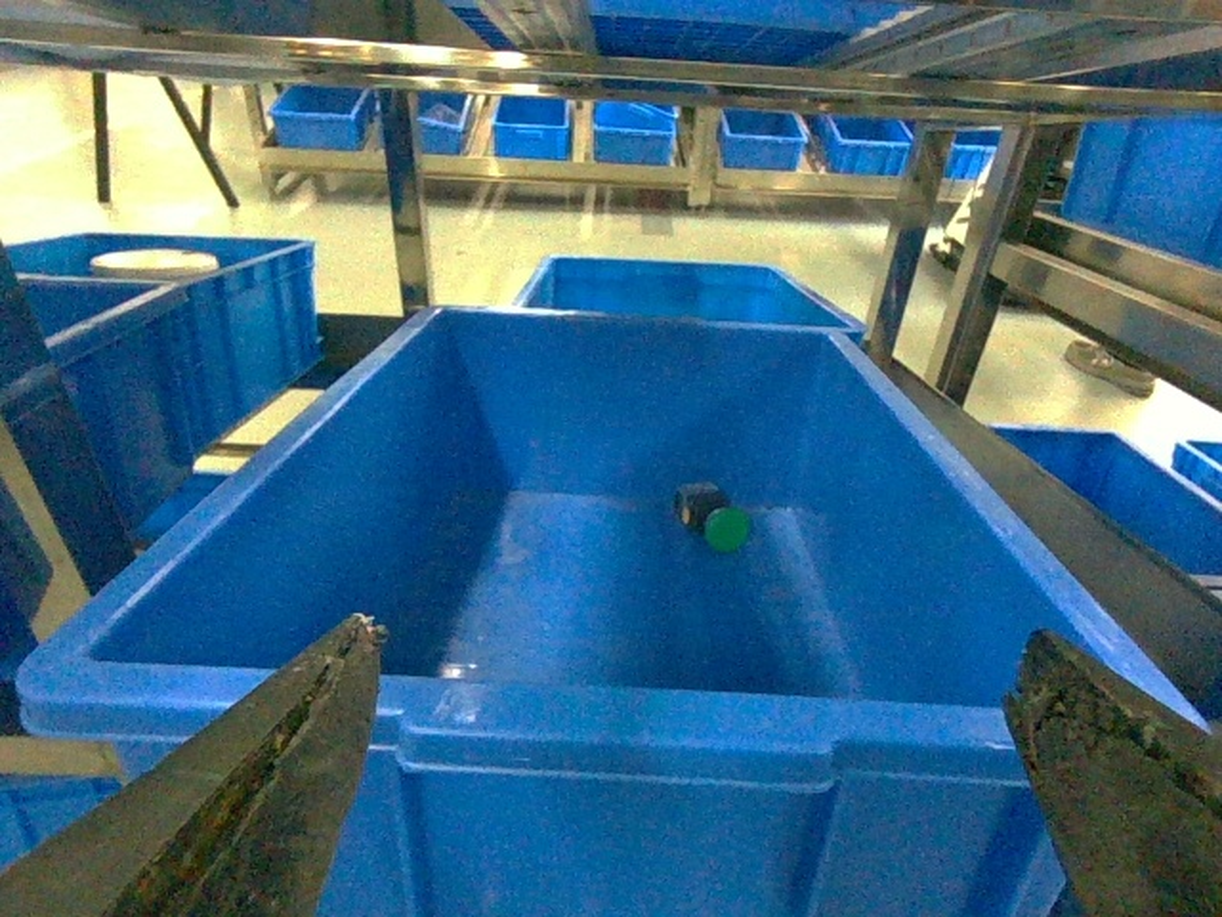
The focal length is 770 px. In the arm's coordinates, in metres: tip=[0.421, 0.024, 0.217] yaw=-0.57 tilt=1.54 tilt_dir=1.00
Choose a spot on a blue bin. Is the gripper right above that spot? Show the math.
Blue bin: pixel (608, 663)
Going straight down, the gripper lands: below the image
Offset right in the image ≈ -0.011 m
Offset up in the image ≈ 0.297 m
Image right, in the arm's axes = (cos(yaw), sin(yaw)) = (cos(-0.57), sin(-0.57)) = (0.842, -0.540)
Image up, in the arm's axes = (-sin(yaw), cos(yaw)) = (0.540, 0.842)
Move = offset right × image right + offset up × image up = -0.011 × (0.842, -0.540) + 0.297 × (0.540, 0.842) = (0.151, 0.256) m
New position = tip + move = (0.421, 0.024) + (0.151, 0.256) = (0.572, 0.280) m
Length of the move = √(0.151² + 0.256²) = 0.297 m
Lined up (within 0.02 m)? 0.297 ≥ 0.02, so no
